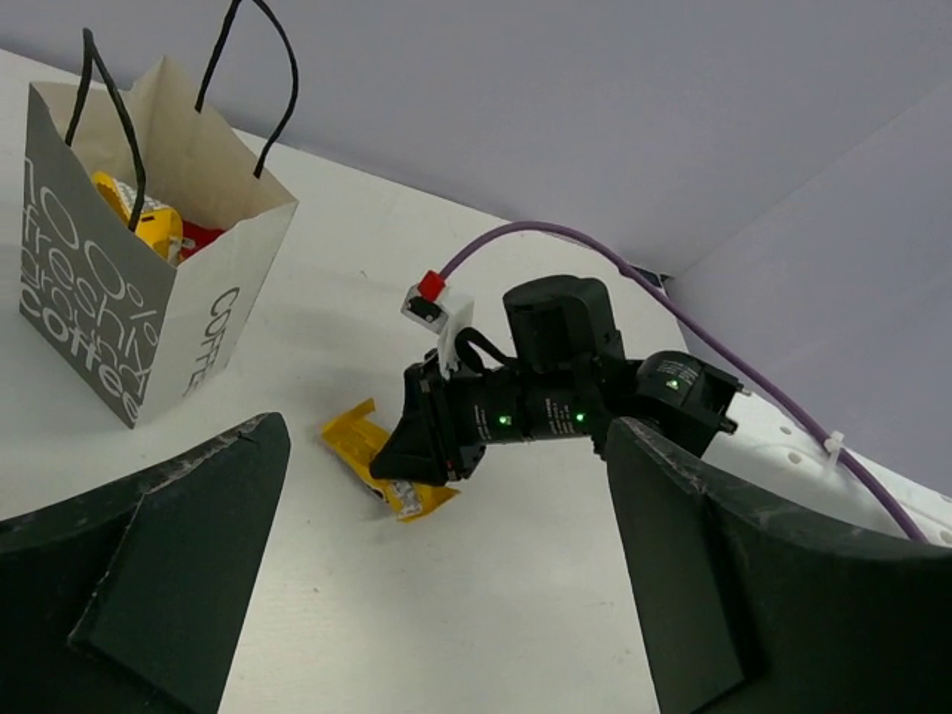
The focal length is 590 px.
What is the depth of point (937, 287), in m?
0.748
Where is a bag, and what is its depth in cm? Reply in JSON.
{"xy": [143, 326], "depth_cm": 35.6}
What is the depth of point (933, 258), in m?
0.756
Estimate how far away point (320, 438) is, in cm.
53.6
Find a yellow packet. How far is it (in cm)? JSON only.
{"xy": [351, 435], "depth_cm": 53.3}
